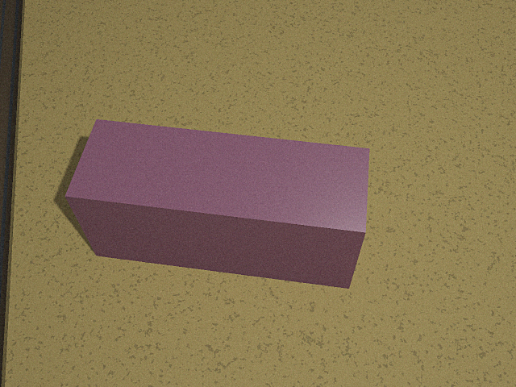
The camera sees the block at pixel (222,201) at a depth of eighteen centimetres.
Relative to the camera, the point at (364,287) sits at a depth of twenty-one centimetres.
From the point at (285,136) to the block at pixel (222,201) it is eight centimetres.
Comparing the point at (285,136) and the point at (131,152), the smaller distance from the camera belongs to the point at (131,152).
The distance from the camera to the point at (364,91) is twenty-six centimetres.
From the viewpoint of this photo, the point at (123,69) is twenty-seven centimetres away.
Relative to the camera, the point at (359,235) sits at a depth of eighteen centimetres.
